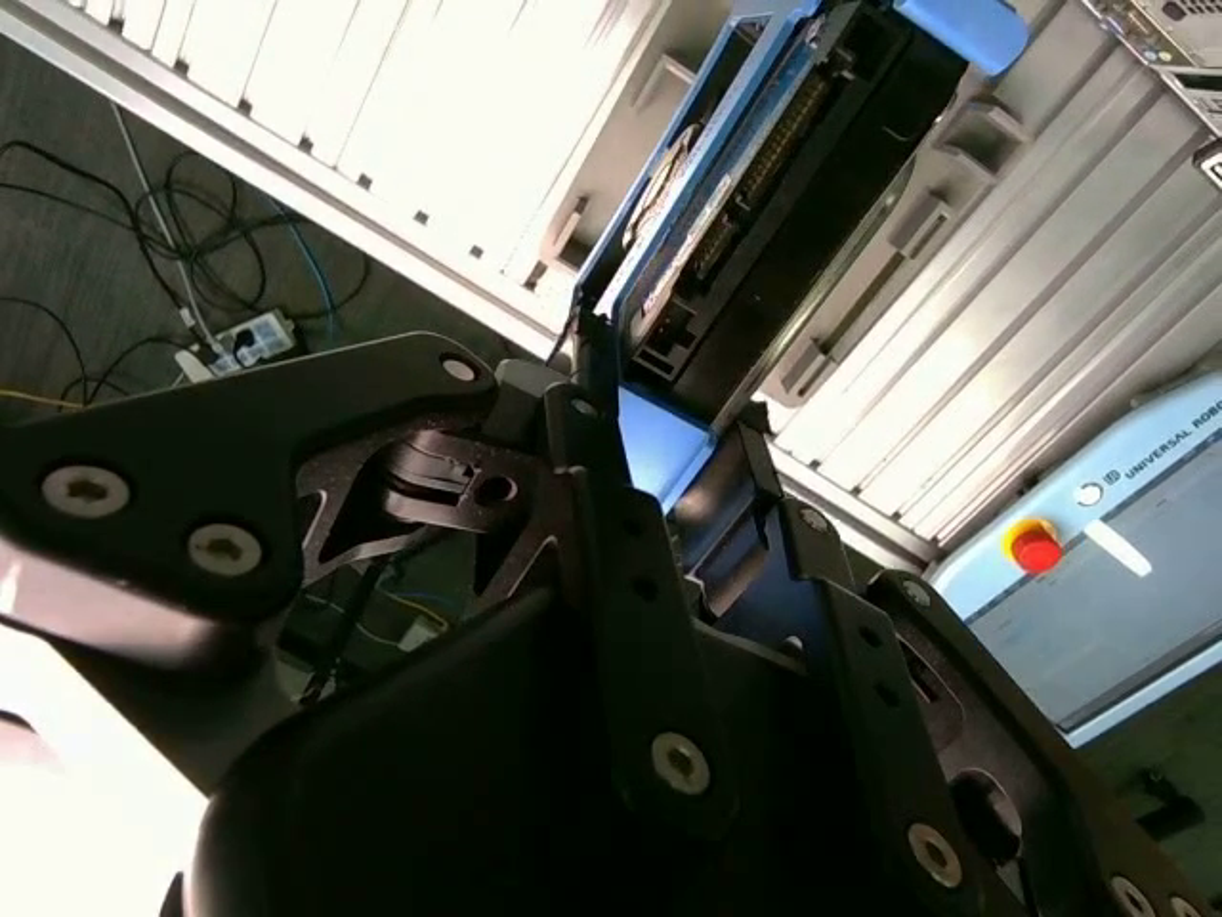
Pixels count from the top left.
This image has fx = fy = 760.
Operator: Going from the disk located at x=764, y=211 to the red button located at x=1033, y=549, what are the camera-frame left/right, up/down and forward/back distances? (Unit: centimetres) Count right and down and forward as positive.
Robot: 26.5, 10.8, 38.2
Operator: Quick one: the red button narrower than 2cm? Reply YES or NO.
Robot: NO
